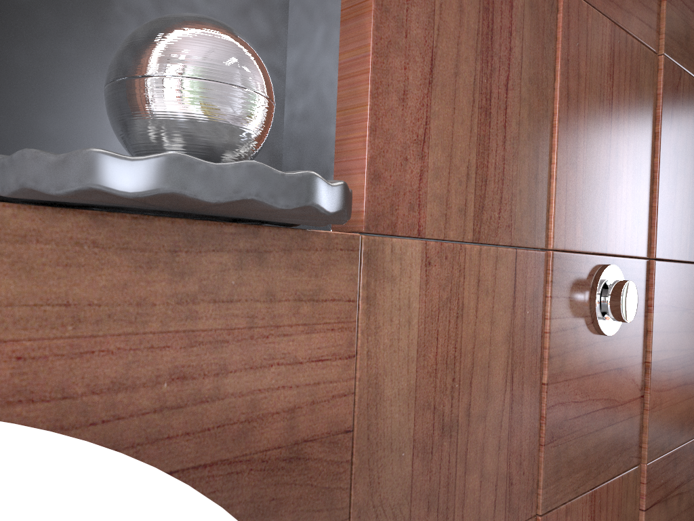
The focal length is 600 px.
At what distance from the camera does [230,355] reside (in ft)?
1.36

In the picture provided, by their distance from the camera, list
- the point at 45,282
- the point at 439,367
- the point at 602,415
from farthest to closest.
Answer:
1. the point at 602,415
2. the point at 439,367
3. the point at 45,282

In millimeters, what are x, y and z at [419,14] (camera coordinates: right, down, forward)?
(65, -222, 543)

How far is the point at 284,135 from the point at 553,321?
1.28 feet

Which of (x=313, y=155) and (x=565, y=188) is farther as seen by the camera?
(x=565, y=188)

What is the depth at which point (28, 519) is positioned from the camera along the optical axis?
187 mm

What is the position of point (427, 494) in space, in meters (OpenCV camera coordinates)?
(0.08, 0.22, 0.57)

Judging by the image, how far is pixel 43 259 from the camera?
33cm

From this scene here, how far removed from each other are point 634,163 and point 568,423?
393 mm

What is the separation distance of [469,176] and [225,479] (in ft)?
1.20

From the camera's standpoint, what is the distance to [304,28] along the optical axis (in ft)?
1.86

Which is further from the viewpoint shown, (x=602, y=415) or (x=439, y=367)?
(x=602, y=415)

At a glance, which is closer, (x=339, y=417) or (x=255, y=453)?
(x=255, y=453)

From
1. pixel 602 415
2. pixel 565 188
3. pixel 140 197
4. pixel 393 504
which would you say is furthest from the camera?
pixel 602 415

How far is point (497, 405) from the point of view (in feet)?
2.14

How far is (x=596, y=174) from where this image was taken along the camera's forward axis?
2.61 feet

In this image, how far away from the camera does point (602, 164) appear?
0.81 metres

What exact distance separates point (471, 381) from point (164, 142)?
407mm

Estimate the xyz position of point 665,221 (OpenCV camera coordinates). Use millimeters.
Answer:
(508, -62, 958)

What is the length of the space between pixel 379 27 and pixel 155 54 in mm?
237

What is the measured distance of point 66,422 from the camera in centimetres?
34

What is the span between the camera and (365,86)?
1.66 feet

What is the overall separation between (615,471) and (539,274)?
36 cm
